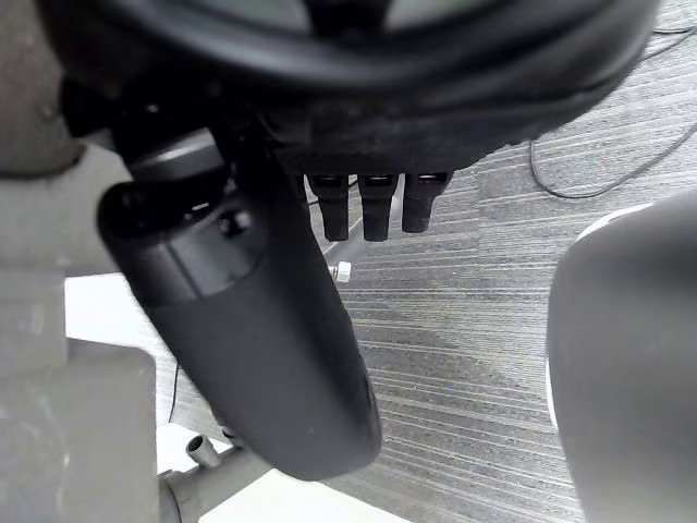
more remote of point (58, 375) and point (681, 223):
point (681, 223)
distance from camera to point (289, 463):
7.4 cm
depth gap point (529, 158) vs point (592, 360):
40.9 cm
